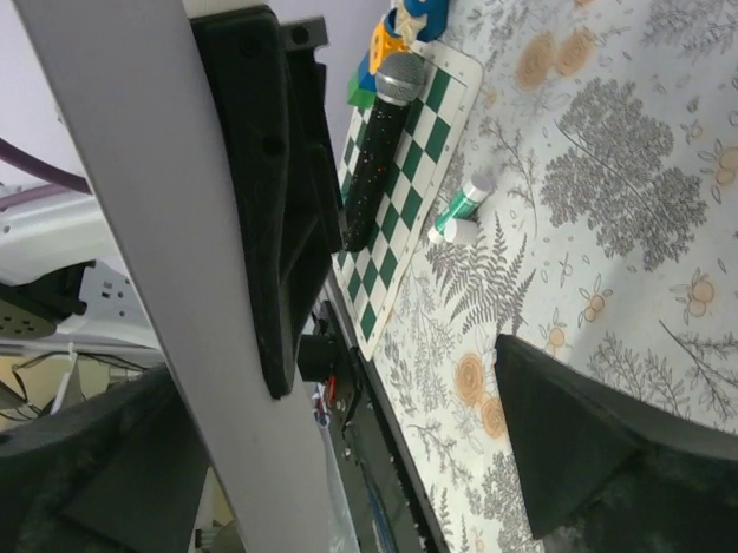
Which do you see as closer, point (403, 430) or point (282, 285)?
point (282, 285)

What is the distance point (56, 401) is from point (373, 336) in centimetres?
60.0

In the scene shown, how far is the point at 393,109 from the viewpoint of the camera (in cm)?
53.4

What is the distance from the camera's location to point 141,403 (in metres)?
0.090

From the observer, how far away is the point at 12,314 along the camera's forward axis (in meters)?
0.396

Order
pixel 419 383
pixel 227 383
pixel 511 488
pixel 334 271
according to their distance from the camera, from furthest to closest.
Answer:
pixel 334 271
pixel 419 383
pixel 511 488
pixel 227 383

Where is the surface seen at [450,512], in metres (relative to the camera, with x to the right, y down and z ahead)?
(0.063, 0.184, 0.395)

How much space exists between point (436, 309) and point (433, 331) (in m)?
0.020

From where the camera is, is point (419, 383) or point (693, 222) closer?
point (693, 222)

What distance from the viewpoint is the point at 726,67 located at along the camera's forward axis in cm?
23.4

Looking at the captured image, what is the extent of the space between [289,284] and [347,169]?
0.570m

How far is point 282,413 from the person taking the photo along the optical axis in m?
0.171

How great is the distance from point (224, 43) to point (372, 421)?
455 millimetres

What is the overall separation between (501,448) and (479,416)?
3.2 centimetres

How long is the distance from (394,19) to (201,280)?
0.480 meters

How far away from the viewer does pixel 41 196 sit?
0.343 metres

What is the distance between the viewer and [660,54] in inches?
10.54

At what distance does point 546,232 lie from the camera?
1.093 ft

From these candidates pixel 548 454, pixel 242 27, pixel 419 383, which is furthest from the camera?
pixel 419 383

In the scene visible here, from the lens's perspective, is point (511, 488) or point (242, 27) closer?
point (242, 27)

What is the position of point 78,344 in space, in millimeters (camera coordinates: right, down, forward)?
(-513, 121, 889)

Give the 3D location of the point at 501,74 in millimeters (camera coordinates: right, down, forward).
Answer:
(104, -160, 405)

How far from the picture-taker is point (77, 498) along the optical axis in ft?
0.220
